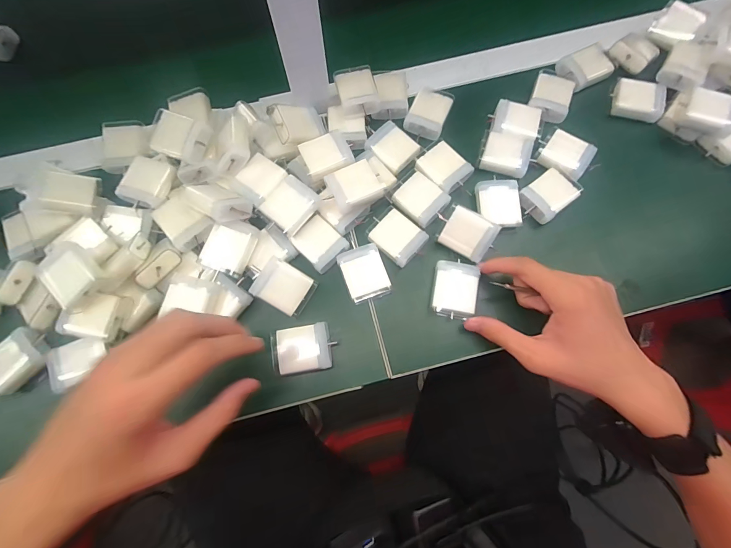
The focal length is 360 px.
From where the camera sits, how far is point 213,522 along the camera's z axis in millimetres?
475

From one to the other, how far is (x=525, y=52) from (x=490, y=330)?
0.36 metres

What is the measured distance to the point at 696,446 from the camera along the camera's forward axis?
267mm

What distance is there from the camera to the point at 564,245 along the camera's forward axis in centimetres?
36.8

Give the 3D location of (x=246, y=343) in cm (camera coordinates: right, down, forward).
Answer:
(-8.5, 5.0, 25.3)

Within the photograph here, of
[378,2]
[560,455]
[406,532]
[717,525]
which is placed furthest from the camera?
[378,2]

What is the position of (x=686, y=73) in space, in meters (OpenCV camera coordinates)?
(0.346, -0.216, 0.383)

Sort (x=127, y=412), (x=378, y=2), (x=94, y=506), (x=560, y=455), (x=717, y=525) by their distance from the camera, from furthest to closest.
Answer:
(x=378, y=2) > (x=560, y=455) > (x=717, y=525) > (x=94, y=506) > (x=127, y=412)

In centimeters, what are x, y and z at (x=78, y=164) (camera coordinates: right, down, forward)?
(-33.2, -12.7, 41.2)

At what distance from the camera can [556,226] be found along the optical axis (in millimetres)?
370

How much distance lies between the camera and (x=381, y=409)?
1039mm

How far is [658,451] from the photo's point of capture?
0.941 feet

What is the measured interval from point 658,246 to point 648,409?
17.4 centimetres

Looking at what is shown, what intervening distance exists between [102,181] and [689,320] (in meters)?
1.25

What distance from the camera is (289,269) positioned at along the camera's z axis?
0.33 metres

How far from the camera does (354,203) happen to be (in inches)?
13.46

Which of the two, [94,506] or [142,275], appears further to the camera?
[142,275]

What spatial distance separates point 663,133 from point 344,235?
37.4cm

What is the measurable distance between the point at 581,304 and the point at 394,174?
21.3 cm

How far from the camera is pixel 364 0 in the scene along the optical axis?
41.56 inches

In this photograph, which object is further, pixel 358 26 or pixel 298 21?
pixel 358 26

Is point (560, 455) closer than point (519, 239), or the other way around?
point (519, 239)

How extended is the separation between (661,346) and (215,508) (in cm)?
111.5
